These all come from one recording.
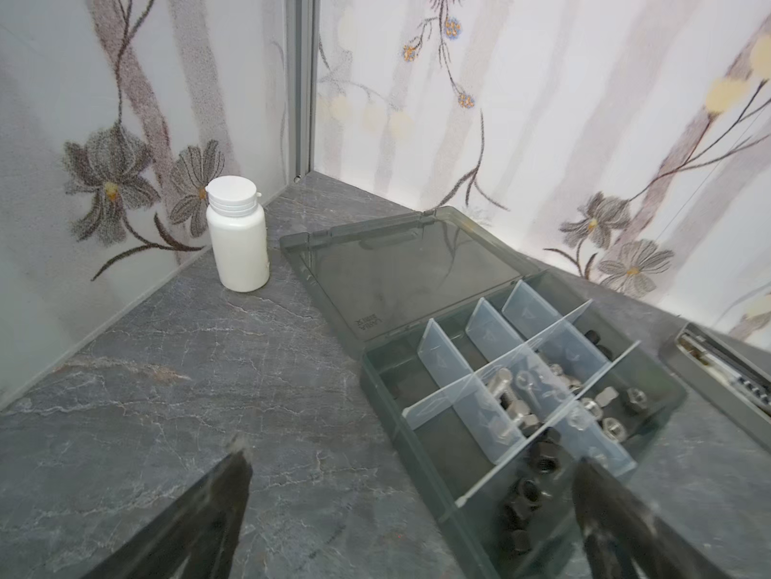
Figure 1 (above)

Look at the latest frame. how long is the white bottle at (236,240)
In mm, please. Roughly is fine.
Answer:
112 mm
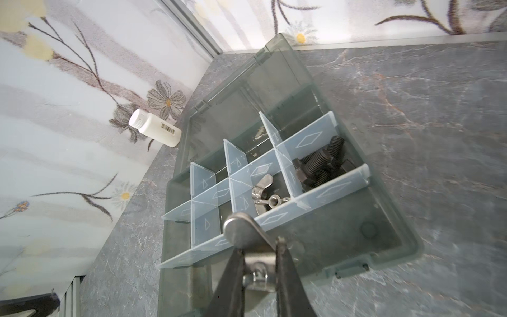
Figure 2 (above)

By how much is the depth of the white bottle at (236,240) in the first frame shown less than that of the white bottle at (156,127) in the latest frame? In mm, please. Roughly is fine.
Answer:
112 mm
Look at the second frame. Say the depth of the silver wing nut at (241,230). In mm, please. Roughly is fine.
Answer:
83 mm
